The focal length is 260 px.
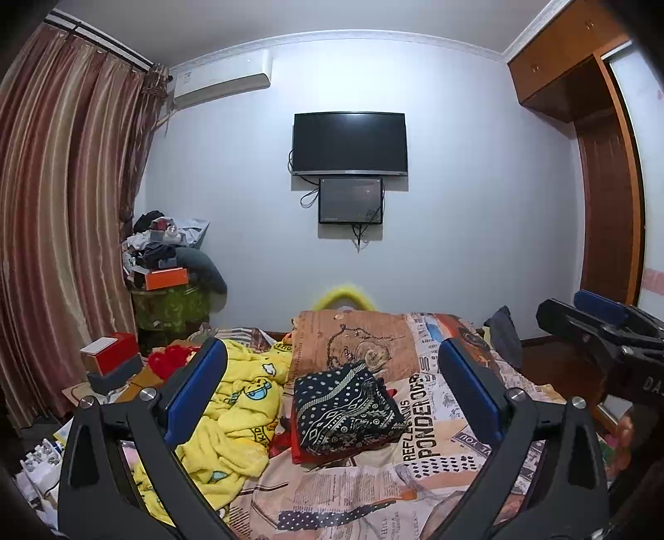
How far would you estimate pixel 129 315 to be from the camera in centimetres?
128.9

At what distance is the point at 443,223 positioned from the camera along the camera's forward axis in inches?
61.49

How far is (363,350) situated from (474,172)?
1452 millimetres

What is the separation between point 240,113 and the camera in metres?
1.540

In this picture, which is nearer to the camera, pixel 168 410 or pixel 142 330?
pixel 168 410

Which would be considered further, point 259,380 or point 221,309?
point 221,309

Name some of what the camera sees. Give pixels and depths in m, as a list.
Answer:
- yellow garment (233, 411): 0.474 m
- bed (436, 440): 0.387 m
- folded navy patterned cloth (345, 409): 0.443 m

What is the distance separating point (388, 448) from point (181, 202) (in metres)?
1.993

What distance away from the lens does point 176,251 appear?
1.377 metres

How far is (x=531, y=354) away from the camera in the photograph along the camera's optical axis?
1.533 m

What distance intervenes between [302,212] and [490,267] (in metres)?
1.371

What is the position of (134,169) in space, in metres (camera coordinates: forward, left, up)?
(1.438, 1.564, 0.773)

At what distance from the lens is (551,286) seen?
1550 millimetres

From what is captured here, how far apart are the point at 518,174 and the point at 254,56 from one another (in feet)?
7.001

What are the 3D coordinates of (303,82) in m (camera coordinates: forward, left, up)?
(1.467, 0.213, 1.327)

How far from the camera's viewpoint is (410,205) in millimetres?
1562

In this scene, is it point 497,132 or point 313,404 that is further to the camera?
point 497,132

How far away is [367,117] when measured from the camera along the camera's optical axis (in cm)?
142.1
